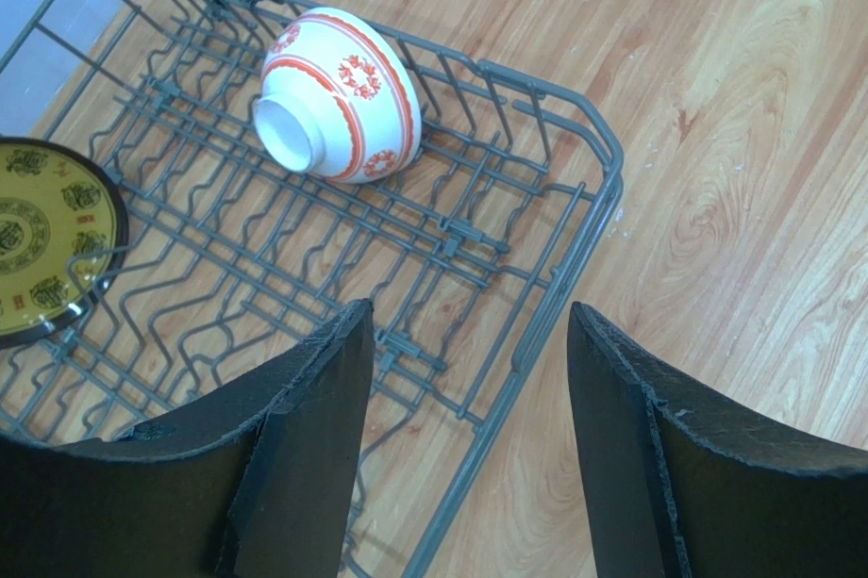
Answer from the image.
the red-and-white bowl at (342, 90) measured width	10 centimeters
